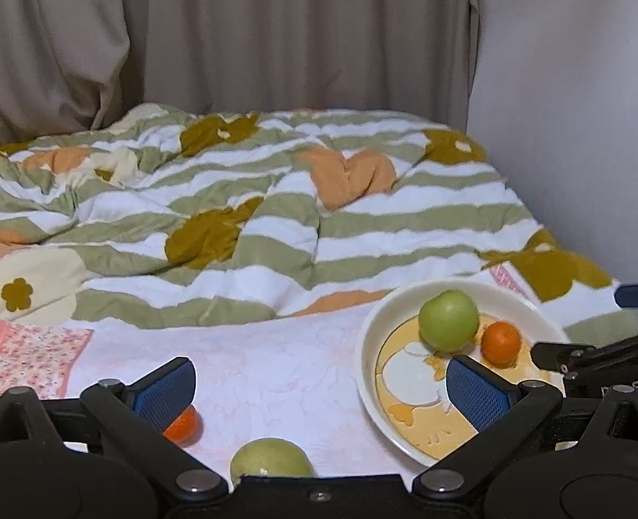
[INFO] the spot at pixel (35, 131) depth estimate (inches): 43
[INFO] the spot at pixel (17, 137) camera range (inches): 42
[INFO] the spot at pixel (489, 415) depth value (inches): 4
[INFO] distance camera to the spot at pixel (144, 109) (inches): 46
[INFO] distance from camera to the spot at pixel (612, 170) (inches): 29
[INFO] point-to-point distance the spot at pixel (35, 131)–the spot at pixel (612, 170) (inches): 65
